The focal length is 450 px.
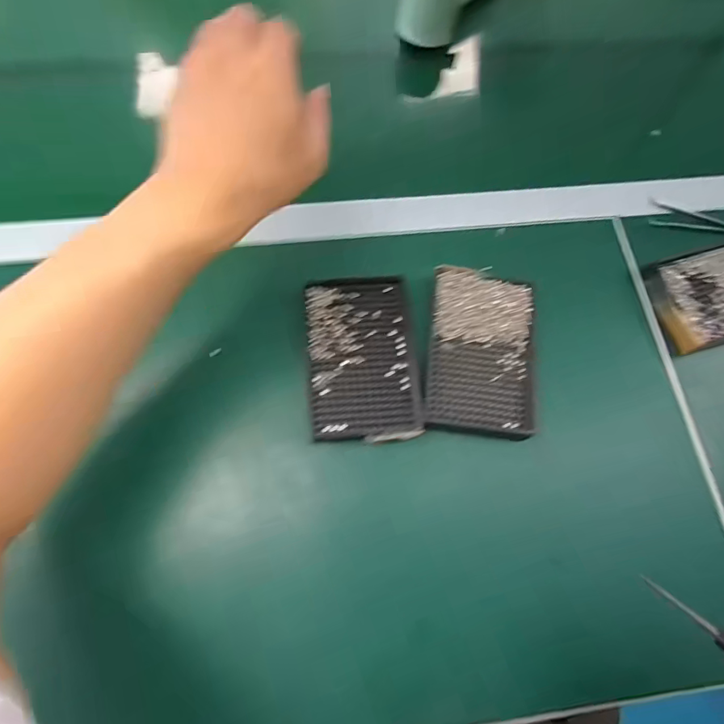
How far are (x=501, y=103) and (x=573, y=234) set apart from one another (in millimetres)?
1086

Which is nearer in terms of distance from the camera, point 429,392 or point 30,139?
point 429,392

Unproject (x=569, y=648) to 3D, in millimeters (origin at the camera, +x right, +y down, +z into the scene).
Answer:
(201, 277, 438)

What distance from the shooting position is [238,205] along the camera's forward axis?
27.2cm

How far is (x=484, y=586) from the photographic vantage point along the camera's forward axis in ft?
1.619

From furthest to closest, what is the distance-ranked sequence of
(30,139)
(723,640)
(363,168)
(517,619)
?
(30,139), (363,168), (517,619), (723,640)

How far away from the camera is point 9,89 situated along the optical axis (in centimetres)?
94.4

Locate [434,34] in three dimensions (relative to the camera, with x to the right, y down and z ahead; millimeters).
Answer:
(84, -377, 521)

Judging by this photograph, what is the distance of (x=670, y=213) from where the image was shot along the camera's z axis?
0.470 m

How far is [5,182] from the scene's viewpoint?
94.3 centimetres

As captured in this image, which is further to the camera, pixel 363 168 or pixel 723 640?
pixel 363 168

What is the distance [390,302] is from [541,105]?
115.3cm

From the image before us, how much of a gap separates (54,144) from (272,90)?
1.014 metres

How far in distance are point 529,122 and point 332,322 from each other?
1.159 m

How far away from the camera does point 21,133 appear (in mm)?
956

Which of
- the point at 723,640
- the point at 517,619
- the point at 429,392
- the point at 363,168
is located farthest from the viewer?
the point at 363,168

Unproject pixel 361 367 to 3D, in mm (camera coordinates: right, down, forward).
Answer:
(-1, 4, 374)

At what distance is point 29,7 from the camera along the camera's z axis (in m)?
0.927

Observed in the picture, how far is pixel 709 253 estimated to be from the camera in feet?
1.412

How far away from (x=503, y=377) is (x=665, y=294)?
178 millimetres

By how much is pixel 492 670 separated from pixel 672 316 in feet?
1.300

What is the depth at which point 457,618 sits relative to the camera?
1.642ft

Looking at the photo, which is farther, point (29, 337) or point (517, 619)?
point (517, 619)
